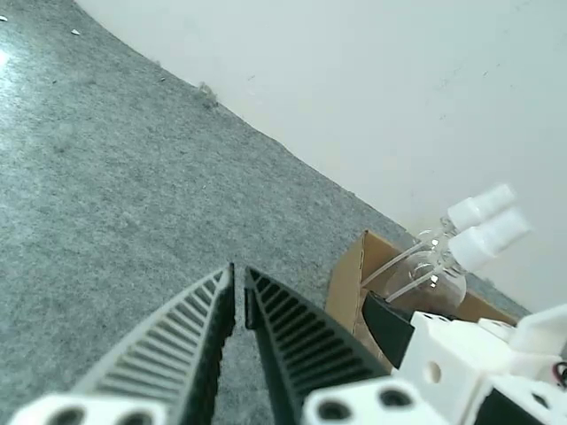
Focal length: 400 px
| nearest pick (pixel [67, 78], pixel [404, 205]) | pixel [67, 78] |
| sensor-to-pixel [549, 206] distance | 16.9 in |
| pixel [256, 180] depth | 12.9 in |
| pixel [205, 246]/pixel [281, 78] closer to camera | pixel [205, 246] |
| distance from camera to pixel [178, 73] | 15.3 in |
